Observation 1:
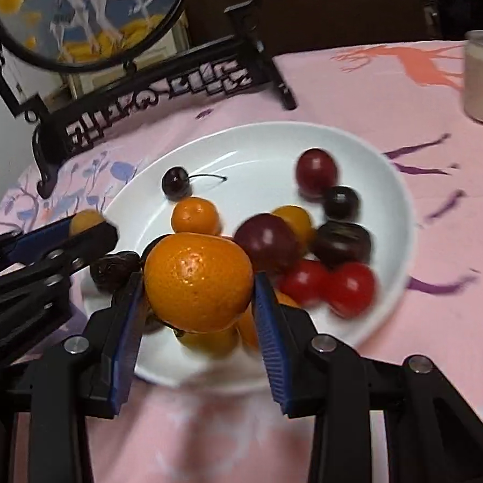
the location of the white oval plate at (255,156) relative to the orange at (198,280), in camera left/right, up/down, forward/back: 5.4 cm right, 6.9 cm up and 21.6 cm forward
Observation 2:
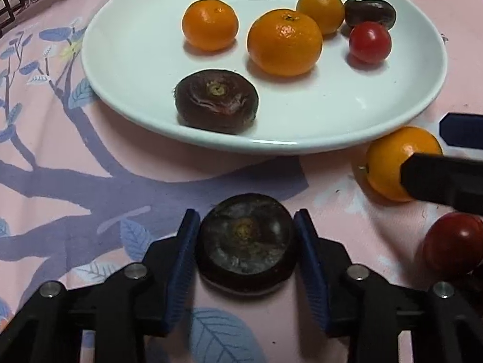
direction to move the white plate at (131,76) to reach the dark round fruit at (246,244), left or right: right
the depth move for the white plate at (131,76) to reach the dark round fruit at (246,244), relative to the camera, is closer
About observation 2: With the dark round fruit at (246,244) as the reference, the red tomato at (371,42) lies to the right in the picture.
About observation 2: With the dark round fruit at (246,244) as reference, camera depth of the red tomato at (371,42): farther.
